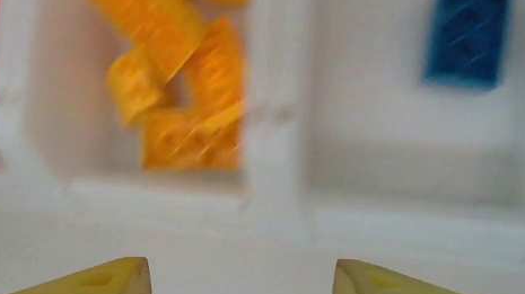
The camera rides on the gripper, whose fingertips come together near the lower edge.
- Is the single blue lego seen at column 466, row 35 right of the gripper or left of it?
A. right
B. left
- A. right
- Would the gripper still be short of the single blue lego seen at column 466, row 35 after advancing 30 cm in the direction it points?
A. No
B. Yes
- A. No
